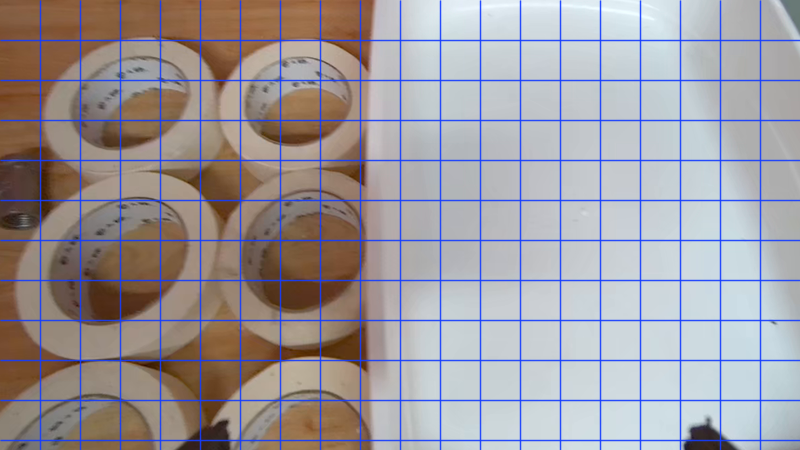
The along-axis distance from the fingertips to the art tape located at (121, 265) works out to 0.203 m.
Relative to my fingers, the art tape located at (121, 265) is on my left.
